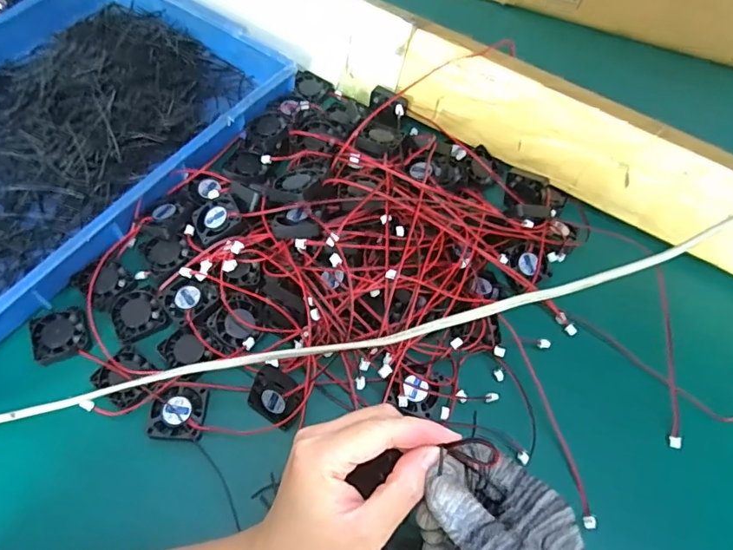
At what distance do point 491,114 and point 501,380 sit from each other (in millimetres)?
265

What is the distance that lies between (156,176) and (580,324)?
39.9cm

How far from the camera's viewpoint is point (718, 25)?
0.637 m

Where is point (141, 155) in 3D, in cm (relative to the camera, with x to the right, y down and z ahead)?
(-21.8, -11.5, 49.0)

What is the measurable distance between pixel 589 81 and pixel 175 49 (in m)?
0.574

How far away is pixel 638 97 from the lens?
2.485 ft

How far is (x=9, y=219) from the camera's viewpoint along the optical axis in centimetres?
44.4

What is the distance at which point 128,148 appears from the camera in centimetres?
48.4

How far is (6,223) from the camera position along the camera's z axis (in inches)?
17.42

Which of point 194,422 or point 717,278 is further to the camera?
point 717,278

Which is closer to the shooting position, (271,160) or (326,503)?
(326,503)

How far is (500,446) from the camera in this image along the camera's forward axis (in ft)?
1.305

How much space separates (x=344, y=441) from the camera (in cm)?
25.7

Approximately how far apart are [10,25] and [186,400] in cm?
46.8

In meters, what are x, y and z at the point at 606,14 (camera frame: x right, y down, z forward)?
(0.311, -0.337, 0.668)

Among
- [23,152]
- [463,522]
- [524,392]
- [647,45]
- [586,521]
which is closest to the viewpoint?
[463,522]

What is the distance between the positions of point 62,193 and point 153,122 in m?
0.106

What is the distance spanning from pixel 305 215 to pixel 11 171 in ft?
0.958

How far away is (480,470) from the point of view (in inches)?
10.61

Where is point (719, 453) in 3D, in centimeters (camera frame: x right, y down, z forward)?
(28.9, 14.6, 42.5)

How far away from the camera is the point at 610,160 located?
0.489m

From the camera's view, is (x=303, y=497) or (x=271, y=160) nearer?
(x=303, y=497)

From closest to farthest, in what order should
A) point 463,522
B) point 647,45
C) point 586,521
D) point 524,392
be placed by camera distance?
1. point 463,522
2. point 586,521
3. point 524,392
4. point 647,45
